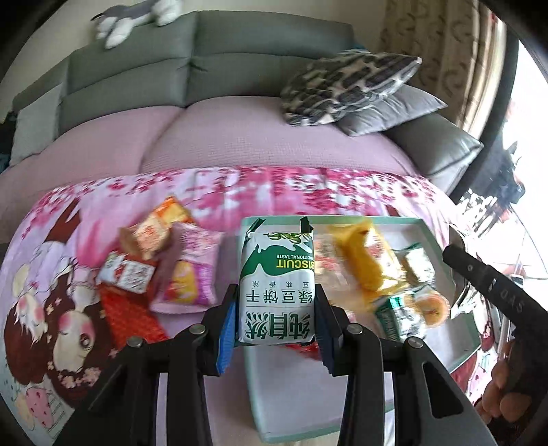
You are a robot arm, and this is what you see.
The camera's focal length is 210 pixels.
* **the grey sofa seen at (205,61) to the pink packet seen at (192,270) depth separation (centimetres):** 44.4
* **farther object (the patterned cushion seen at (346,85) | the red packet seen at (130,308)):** patterned cushion
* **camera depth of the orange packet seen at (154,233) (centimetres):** 21.4
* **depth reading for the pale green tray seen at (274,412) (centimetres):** 13.7
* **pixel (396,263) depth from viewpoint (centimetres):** 21.5
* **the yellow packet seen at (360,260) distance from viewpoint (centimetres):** 21.6
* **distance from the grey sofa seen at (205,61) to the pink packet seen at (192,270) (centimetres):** 91.5
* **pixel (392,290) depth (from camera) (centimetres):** 20.3
